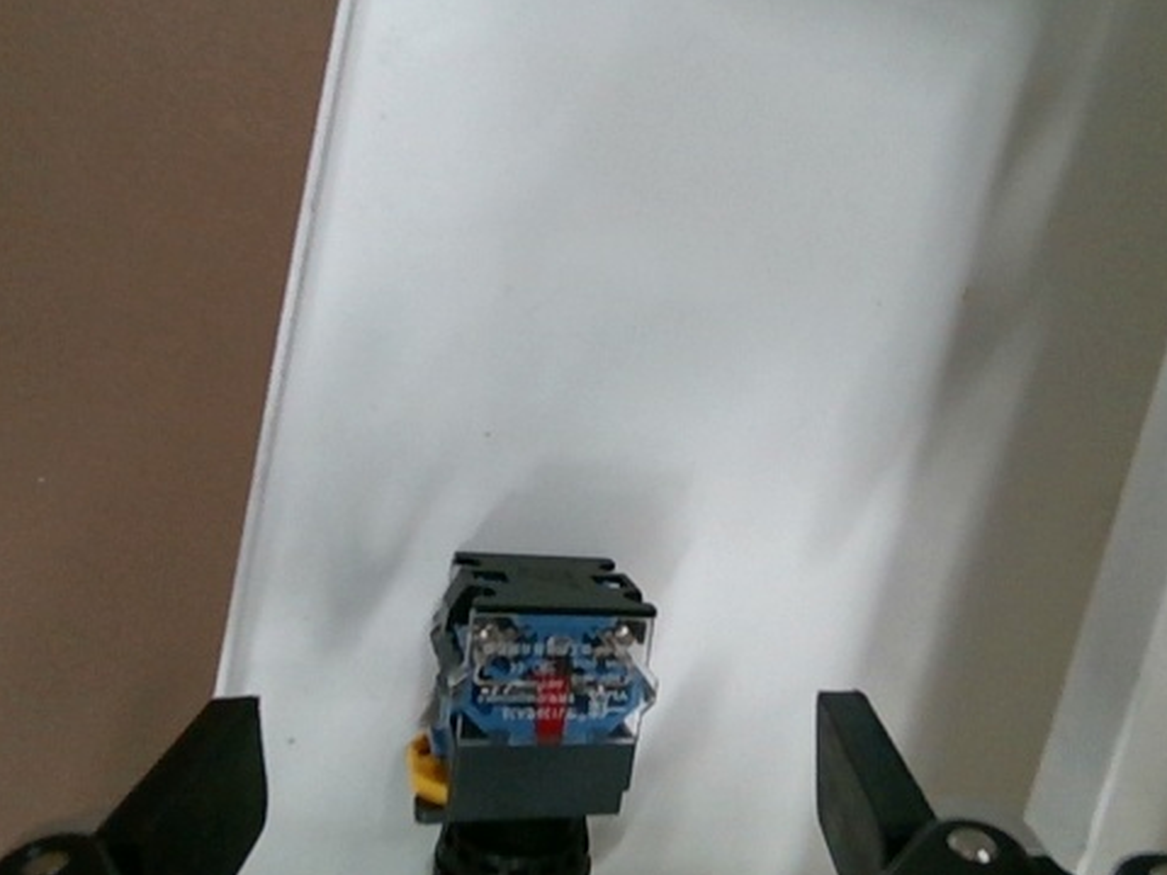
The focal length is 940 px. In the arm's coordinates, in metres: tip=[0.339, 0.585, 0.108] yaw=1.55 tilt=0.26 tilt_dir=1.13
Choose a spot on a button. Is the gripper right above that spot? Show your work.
Button: pixel (533, 754)
Where the gripper would land: (533, 691)
Error right in the picture ≈ -0.001 m
Error up in the picture ≈ -0.012 m
Picture right, in the arm's axes = (cos(yaw), sin(yaw)) = (cos(1.55), sin(1.55)) = (0.021, 1.000)
Picture up, in the arm's axes = (-sin(yaw), cos(yaw)) = (-1.000, 0.021)
Move = error right × picture right + error up × picture up = -0.001 × (0.021, 1.000) + (-0.012) × (-1.000, 0.021) = (0.012, -0.001) m
Target = tip + move = (0.339, 0.585) + (0.012, -0.001) = (0.351, 0.584) m
Length of the move = √(0.012² + (-0.001)²) = 0.012 m
Lined up (within 0.02 m)? 0.012 < 0.02, so yes
